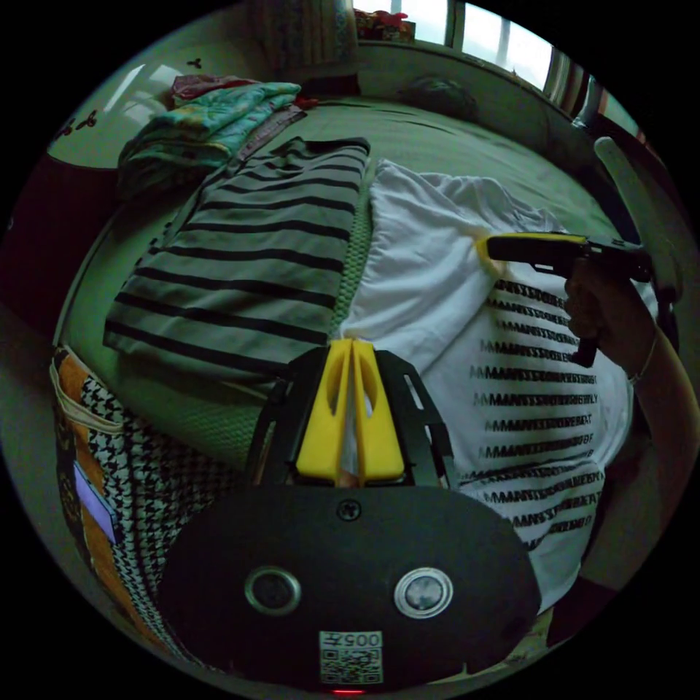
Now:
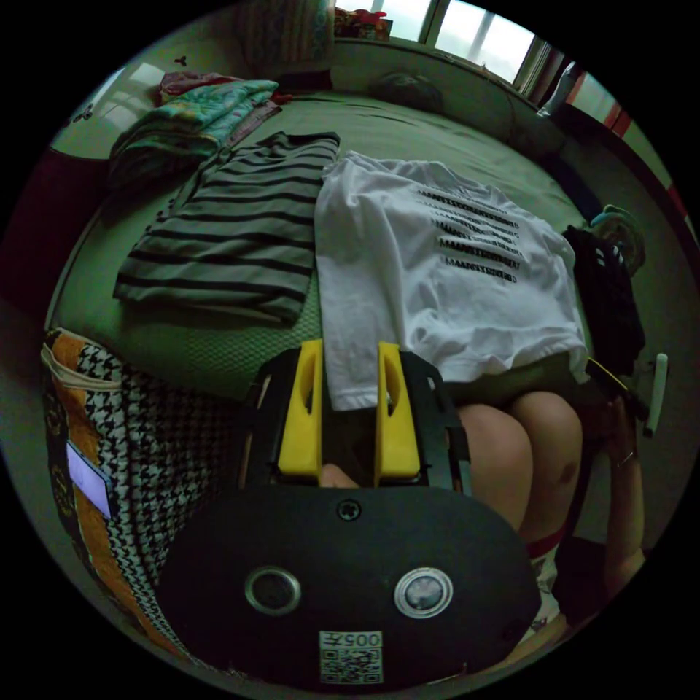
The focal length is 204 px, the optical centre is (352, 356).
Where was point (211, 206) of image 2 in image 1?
[206, 237]
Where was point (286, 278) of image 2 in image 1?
[292, 349]
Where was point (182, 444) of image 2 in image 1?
[189, 479]
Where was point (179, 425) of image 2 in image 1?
[186, 462]
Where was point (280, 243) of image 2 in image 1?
[287, 296]
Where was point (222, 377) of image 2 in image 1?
[222, 451]
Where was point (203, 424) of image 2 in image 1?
[212, 460]
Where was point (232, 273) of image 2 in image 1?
[224, 338]
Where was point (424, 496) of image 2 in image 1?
on the gripper
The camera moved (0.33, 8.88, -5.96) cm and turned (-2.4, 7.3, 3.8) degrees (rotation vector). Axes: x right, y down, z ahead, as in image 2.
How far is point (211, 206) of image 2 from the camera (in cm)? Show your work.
In image 1: (206, 237)
Lens distortion: too large to triangulate
Depth ≈ 22.2 cm
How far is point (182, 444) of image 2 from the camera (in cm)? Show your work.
In image 1: (189, 479)
Lens distortion: too large to triangulate
Depth ≈ 34.6 cm
